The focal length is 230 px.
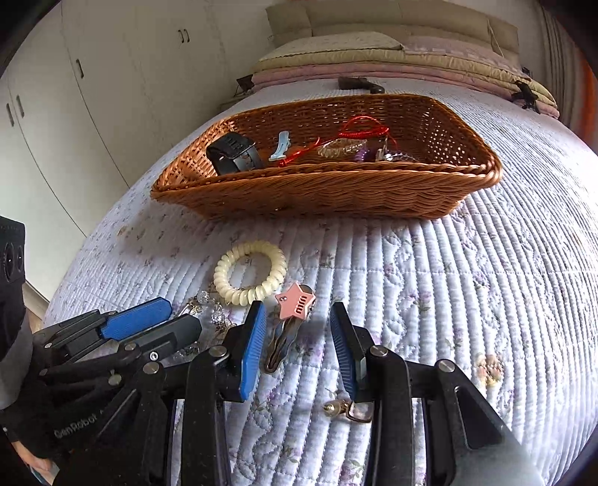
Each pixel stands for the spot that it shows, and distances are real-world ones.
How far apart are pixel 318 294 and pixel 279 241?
0.058 m

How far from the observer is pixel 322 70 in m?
0.815

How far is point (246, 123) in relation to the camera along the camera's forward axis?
10.77 inches

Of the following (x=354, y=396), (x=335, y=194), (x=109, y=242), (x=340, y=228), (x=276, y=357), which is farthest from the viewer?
(x=109, y=242)

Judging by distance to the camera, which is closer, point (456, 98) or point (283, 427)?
point (283, 427)

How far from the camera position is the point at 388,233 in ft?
0.535

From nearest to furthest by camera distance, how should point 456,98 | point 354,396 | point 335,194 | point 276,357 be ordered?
point 354,396 → point 276,357 → point 335,194 → point 456,98

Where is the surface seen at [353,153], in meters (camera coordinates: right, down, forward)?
(0.052, -0.089, 0.195)

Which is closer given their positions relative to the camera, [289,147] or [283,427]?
[283,427]

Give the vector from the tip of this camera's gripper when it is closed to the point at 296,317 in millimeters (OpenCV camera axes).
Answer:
(-2, 3, -2)

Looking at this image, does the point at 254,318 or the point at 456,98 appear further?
the point at 456,98

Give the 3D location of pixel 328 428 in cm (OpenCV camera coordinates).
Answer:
(1.6, 9.1, 9.0)

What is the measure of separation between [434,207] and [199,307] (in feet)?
0.609

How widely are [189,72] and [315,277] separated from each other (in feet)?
5.689

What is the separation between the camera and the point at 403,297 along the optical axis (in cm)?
12.8

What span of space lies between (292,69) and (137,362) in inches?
46.61

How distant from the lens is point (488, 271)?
0.122 metres

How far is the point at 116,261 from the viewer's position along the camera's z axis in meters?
0.217

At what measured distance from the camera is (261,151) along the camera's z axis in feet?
0.928

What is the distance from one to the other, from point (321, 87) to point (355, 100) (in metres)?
0.565

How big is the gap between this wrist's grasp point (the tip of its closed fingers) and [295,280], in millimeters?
29

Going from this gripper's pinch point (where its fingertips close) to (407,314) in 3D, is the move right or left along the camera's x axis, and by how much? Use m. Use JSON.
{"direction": "right", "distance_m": 0.063}

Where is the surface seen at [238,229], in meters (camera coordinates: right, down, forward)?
(-0.053, -0.017, 0.201)

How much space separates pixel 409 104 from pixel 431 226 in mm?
164

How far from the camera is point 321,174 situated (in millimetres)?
123

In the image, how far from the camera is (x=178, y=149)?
1.485ft

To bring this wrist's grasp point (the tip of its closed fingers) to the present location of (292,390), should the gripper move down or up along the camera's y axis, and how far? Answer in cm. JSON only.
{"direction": "down", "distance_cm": 4.0}
